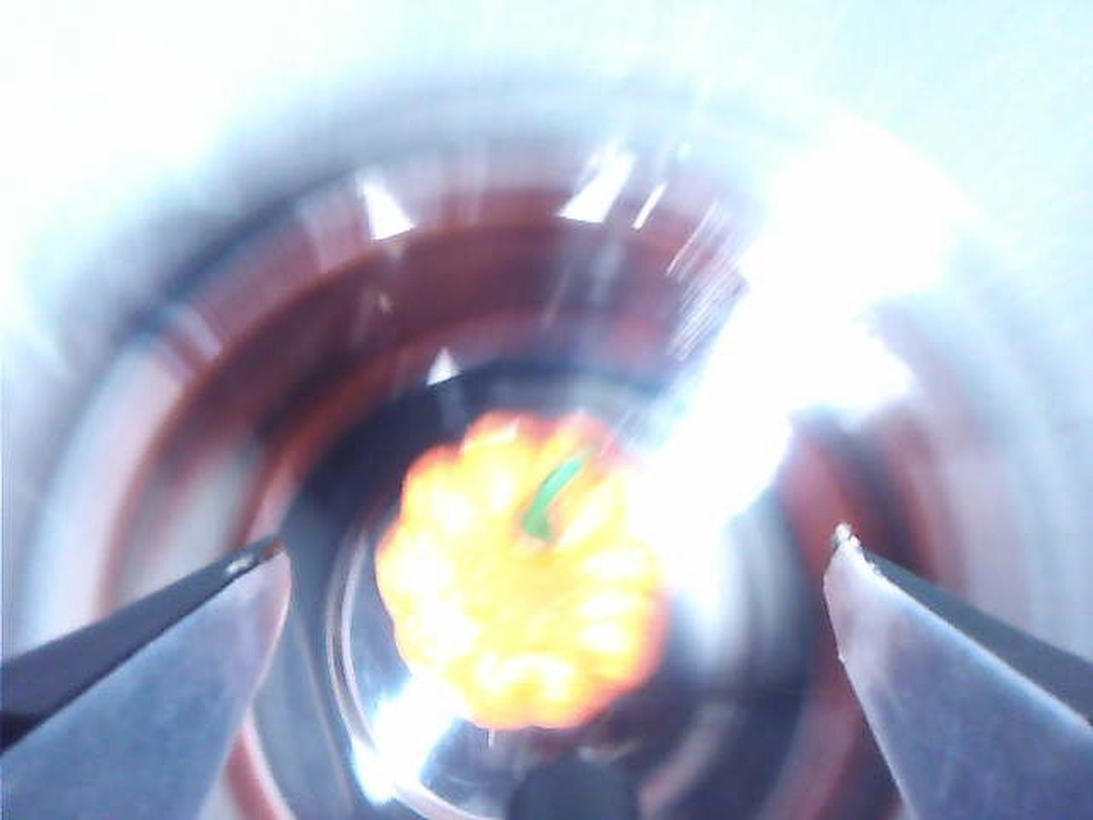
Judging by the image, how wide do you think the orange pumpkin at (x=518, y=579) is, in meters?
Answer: About 0.067 m.
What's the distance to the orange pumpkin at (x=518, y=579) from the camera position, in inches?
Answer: About 7.5 in.
